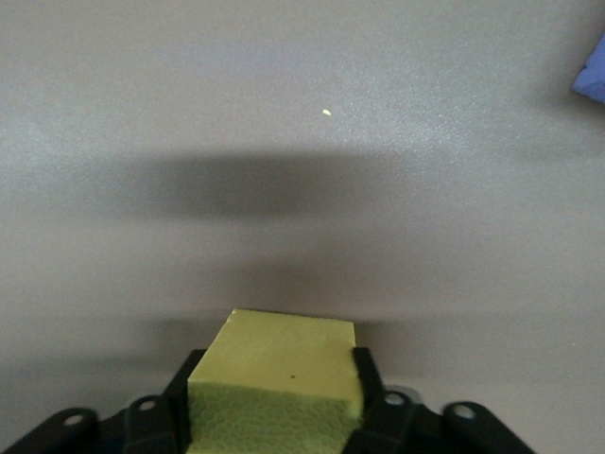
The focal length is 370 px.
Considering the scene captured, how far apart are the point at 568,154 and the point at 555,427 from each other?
0.438 ft

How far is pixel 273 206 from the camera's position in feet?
0.56

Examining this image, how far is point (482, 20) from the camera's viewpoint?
0.487 ft

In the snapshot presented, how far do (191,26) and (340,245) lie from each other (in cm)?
11.7

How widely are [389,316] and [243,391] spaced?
0.08 meters

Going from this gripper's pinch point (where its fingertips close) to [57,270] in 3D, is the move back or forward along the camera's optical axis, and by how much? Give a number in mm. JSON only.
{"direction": "forward", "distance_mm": 22}

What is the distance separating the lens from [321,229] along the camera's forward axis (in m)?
0.17

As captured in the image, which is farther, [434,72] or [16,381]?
[16,381]

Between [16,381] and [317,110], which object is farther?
[16,381]

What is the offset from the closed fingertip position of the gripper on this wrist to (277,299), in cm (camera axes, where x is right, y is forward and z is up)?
(-0.3, 1.6, 2.5)

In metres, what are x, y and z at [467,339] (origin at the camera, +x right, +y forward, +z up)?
(0.078, 0.175, -0.053)

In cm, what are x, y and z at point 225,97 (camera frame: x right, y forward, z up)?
(-3.5, 16.3, 5.8)

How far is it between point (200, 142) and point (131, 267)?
7.2 cm

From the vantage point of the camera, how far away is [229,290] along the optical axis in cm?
18.0

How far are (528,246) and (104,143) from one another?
0.20 m

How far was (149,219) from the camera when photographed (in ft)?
0.58

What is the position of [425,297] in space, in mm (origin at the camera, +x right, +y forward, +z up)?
(57, 173, -33)

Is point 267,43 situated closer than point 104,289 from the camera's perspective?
Yes

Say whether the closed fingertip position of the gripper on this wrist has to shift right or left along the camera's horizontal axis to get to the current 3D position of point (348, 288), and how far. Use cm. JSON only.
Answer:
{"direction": "right", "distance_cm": 3.2}

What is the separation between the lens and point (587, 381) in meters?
0.17

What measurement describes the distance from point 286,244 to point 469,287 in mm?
88

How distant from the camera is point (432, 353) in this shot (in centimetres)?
17.8

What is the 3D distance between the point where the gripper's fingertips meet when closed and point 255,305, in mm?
31

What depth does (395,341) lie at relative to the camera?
0.18 m

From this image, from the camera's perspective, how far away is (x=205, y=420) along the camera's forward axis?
0.12 m
